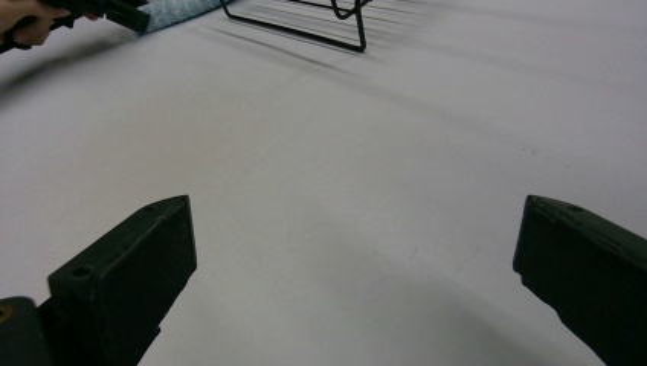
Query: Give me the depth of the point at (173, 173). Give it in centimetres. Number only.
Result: 21.5
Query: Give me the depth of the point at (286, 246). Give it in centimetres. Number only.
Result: 16.0
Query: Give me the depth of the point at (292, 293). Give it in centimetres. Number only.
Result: 14.4
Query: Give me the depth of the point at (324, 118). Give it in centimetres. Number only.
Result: 21.7
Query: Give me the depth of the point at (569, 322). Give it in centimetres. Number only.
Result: 7.6
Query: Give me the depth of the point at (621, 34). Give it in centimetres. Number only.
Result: 20.8
